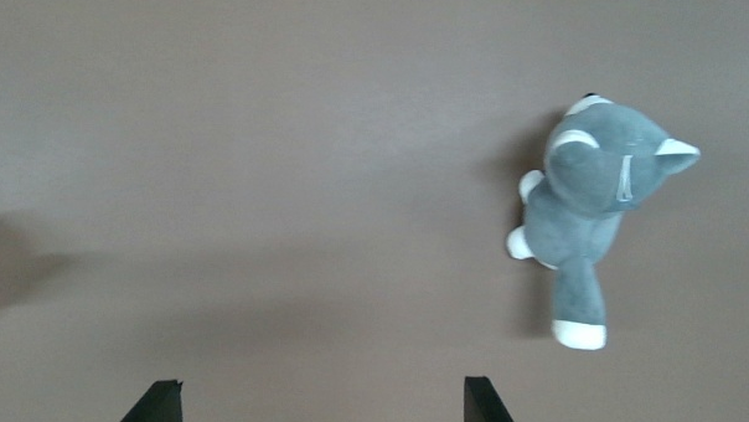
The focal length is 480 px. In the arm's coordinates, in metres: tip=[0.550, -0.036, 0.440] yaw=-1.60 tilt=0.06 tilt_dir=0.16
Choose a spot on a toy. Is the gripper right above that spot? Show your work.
Toy: at (609, 157)
Going straight down, the gripper lands at: (347, 239)
Gap right in the picture ≈ 0.256 m
Gap up in the picture ≈ 0.092 m
Picture right, in the arm's axes = (cos(yaw), sin(yaw)) = (cos(-1.60), sin(-1.60)) = (-0.029, -1.000)
Picture up, in the arm's axes = (-sin(yaw), cos(yaw)) = (1.000, -0.029)
Move = gap right × picture right + gap up × picture up = 0.256 × (-0.029, -1.000) + 0.092 × (1.000, -0.029) = (0.085, -0.259) m
Target = tip + move = (0.550, -0.036) + (0.085, -0.259) = (0.635, -0.295) m
Length of the move = √(0.085² + (-0.259)²) = 0.273 m
Lined up (within 0.02 m)? 0.273 ≥ 0.02, so no
